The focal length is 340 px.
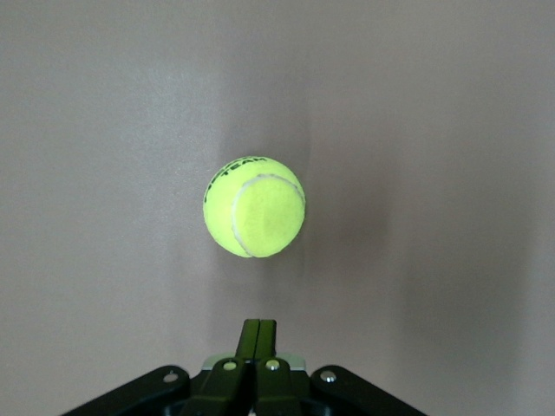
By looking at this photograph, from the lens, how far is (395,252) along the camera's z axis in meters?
0.258

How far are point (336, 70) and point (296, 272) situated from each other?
5.83 inches

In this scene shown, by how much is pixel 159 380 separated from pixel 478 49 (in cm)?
28.1

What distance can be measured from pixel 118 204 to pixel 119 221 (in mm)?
12

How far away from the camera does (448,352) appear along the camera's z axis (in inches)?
10.70

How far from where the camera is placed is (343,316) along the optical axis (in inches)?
10.20

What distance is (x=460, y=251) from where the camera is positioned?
0.859 ft

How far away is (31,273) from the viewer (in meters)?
0.236

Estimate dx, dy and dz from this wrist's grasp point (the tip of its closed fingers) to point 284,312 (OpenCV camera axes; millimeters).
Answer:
(13, 13, 88)

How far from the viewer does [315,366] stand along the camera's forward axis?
0.854 ft

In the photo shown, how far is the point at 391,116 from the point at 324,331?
169mm

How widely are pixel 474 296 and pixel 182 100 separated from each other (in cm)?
26.9

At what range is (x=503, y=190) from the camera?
0.843 feet

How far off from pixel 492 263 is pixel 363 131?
14.9cm

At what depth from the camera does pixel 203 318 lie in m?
0.246

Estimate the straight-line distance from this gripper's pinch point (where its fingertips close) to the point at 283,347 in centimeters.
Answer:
10.0

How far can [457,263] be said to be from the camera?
263 mm

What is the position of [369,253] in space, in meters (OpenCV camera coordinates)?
(0.068, 0.032, 0.256)

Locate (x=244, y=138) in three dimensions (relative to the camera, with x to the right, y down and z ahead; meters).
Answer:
(-0.025, -0.052, 0.236)

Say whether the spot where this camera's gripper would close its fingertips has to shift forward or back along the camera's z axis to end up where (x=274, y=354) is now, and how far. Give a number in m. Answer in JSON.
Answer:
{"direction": "back", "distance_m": 0.030}

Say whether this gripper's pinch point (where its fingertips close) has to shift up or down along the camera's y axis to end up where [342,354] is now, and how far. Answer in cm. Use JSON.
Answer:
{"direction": "down", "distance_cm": 4.9}

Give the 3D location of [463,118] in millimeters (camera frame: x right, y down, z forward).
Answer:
(135, -69, 246)
